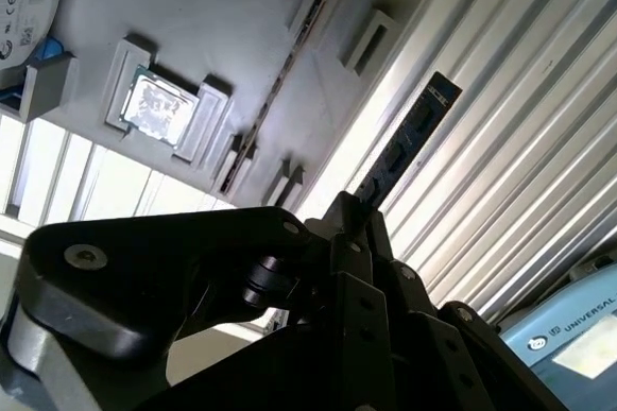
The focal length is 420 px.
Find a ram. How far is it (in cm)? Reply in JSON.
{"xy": [412, 141], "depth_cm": 13.6}
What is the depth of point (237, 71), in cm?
25.3
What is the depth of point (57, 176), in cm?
28.7
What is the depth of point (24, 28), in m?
0.205
